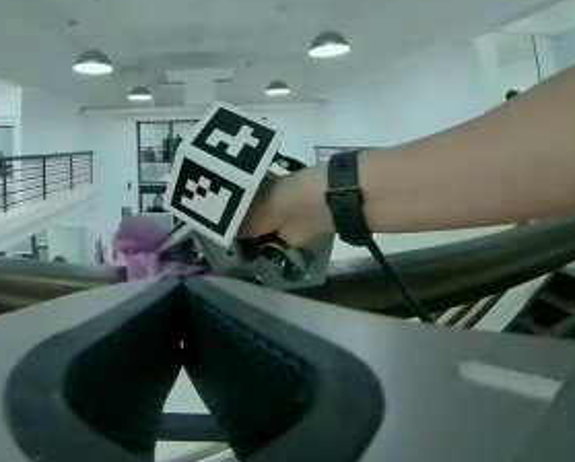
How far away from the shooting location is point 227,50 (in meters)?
5.68

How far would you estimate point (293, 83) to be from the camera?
684.7 centimetres

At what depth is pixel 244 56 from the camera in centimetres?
612.5

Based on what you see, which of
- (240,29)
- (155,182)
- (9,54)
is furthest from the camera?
(155,182)

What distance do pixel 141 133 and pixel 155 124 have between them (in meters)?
0.44

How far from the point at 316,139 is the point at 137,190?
4770 millimetres

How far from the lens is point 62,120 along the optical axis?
5.02 m

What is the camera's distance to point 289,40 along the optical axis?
5443mm

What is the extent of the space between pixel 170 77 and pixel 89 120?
9.523 ft

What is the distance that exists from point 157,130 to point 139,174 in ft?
4.08

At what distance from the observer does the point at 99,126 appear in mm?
6390

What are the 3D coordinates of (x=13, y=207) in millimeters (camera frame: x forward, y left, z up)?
(3683, 4174, 70)

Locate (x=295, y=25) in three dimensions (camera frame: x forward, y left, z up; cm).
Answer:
(484.7, -36.2, 353.2)

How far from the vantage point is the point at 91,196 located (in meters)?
6.19

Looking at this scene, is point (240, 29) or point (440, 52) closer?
point (440, 52)

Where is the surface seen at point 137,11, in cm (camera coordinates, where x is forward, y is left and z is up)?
(353.8, 215.0, 331.8)

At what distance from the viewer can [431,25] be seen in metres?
3.25

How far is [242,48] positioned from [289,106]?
86.60 inches

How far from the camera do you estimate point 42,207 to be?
4.20 m

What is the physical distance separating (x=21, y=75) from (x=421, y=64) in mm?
5951

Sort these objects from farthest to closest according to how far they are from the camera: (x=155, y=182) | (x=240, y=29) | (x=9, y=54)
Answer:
(x=155, y=182) > (x=240, y=29) > (x=9, y=54)

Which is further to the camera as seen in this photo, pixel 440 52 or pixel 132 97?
pixel 132 97
